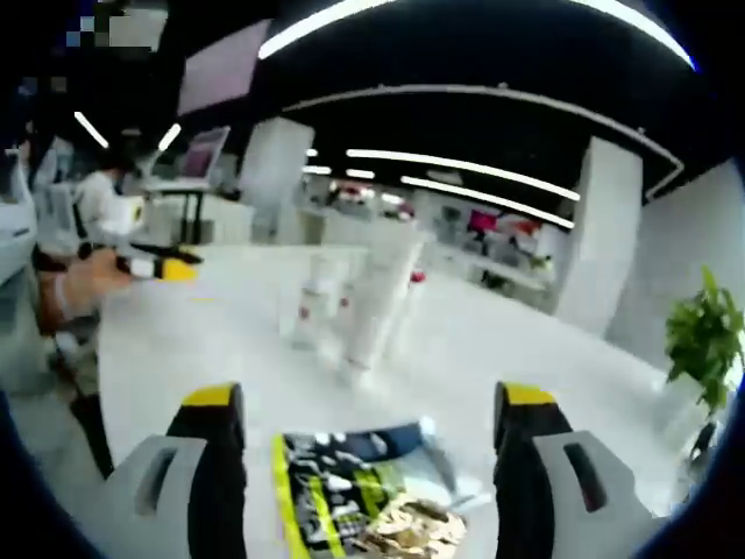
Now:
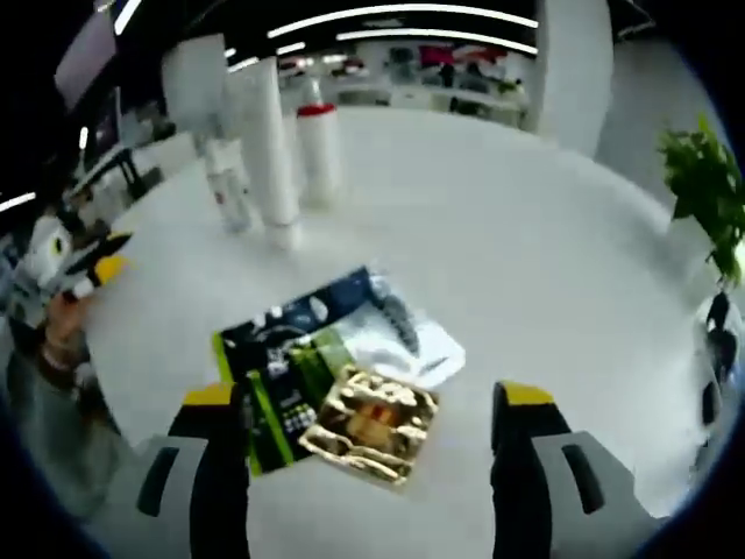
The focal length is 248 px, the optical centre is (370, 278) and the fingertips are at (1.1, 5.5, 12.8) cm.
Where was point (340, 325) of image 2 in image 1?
[396, 462]
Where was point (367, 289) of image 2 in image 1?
[419, 439]
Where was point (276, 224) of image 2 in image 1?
[354, 362]
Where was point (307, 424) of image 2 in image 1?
[360, 530]
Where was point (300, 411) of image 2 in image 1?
[354, 519]
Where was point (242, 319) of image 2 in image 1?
[305, 430]
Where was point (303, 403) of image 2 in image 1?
[357, 512]
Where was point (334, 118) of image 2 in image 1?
[422, 288]
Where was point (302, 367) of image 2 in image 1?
[359, 486]
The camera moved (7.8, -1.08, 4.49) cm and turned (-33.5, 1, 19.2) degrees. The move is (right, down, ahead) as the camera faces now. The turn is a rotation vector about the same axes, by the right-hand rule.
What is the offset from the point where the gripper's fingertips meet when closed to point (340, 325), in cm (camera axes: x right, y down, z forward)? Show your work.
Match in image 1: (396, 462)
Lens distortion: too large to triangulate
Estimated depth ≈ 19.2 cm
Right of the camera = (x − centre x) × depth ÷ focal length = (340 − 370) × 19.2 ÷ 248 = -2.3 cm
Down from the camera = (y − centre y) × depth ÷ focal length = (325 − 278) × 19.2 ÷ 248 = 3.6 cm
From the fingertips = (right, down, depth) − fingertips = (-2.3, 3.6, 19.2) − (1.1, 5.5, 12.8) = (-3.4, -1.9, 6.4) cm
Between the fingers? no
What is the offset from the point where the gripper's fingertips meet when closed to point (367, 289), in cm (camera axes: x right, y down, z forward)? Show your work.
Match in image 1: (419, 439)
Lens distortion: too large to triangulate
Estimated depth ≈ 22.1 cm
Right of the camera = (x − centre x) × depth ÷ focal length = (367 − 370) × 22.1 ÷ 248 = -0.3 cm
Down from the camera = (y − centre y) × depth ÷ focal length = (289 − 278) × 22.1 ÷ 248 = 1.0 cm
From the fingertips = (right, down, depth) − fingertips = (-0.3, 1.0, 22.1) − (1.1, 5.5, 12.8) = (-1.4, -4.5, 9.3) cm
Between the fingers? no
